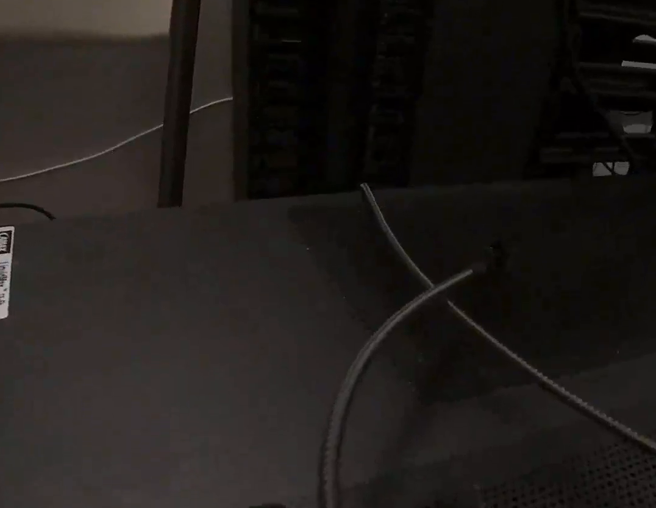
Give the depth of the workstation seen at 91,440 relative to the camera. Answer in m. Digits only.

0.150

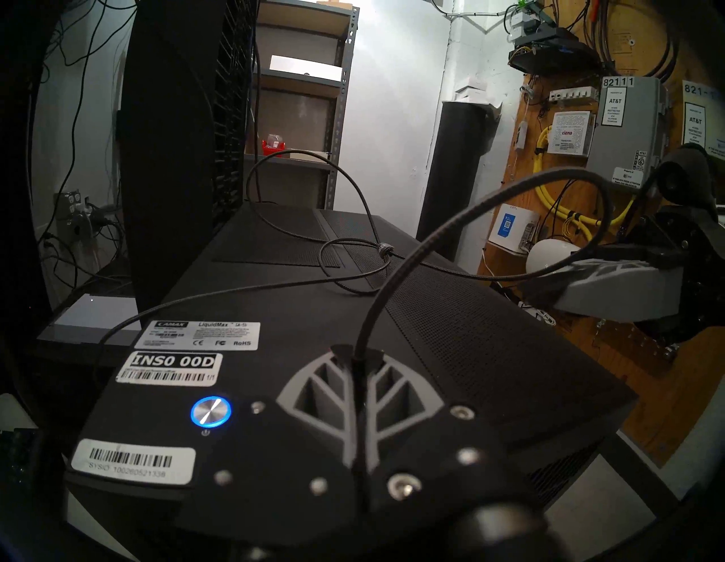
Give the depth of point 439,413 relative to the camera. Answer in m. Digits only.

0.078

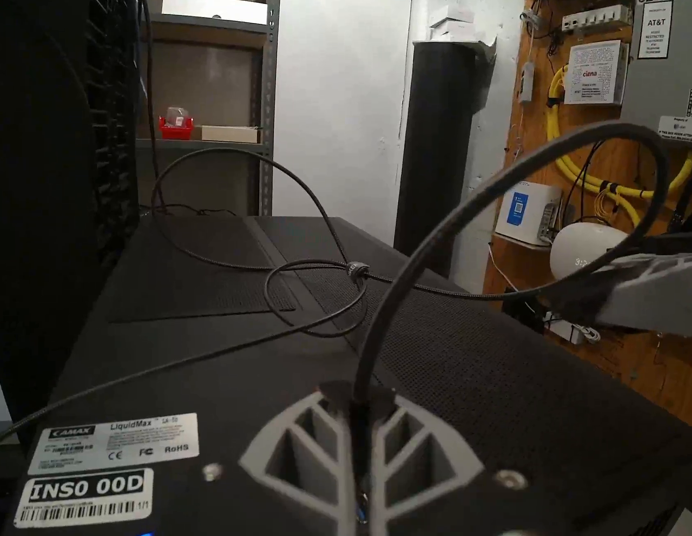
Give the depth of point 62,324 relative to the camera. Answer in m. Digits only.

0.406

